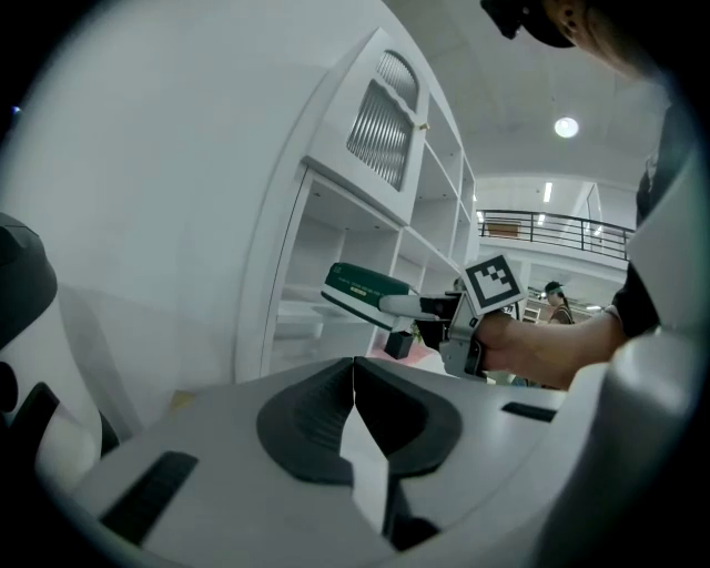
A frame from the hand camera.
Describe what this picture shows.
A person's arm is beside a gripping device with a black-and-white marker, which holds a green and white item in front of a white shelving cabinet.
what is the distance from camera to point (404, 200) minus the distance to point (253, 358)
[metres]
0.142
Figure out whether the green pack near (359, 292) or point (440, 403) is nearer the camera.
point (440, 403)
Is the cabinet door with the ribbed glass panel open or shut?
It looks shut
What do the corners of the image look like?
The corners are dark because of the round fisheye view.
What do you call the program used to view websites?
A web browser
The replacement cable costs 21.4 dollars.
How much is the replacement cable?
The replacement cable costs 21.4 dollars.
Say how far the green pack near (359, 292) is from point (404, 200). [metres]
0.269
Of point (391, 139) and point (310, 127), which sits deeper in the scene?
point (391, 139)
